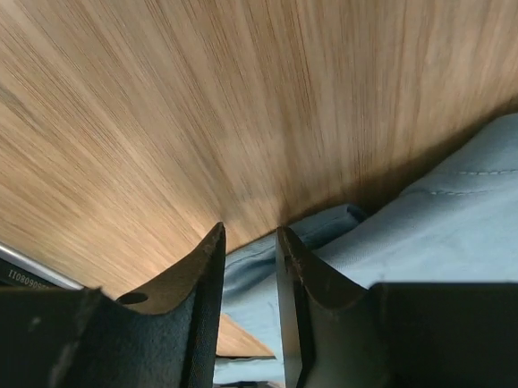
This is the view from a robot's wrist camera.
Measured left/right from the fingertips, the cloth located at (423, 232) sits 0.06 meters to the right.
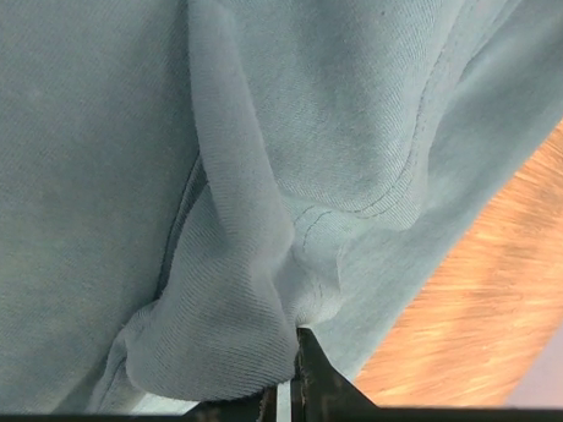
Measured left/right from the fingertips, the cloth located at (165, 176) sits 0.03 meters to the left.
